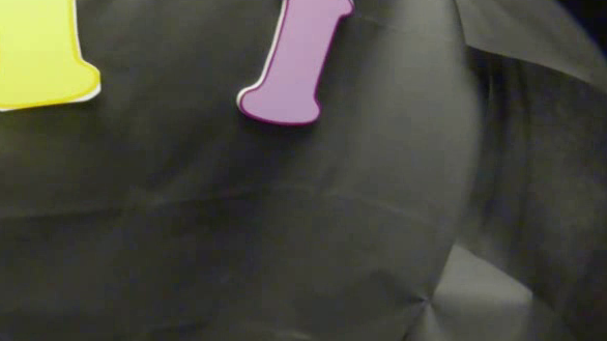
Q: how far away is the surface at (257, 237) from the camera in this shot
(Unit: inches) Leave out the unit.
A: 19.9
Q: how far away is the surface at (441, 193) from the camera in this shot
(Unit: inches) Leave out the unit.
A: 21.6
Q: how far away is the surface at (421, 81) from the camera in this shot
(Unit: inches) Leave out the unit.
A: 20.2
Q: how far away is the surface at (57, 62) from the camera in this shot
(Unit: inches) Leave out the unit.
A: 10.9
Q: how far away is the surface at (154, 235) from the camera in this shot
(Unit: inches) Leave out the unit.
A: 16.8
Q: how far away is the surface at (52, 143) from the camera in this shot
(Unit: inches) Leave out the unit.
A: 12.3
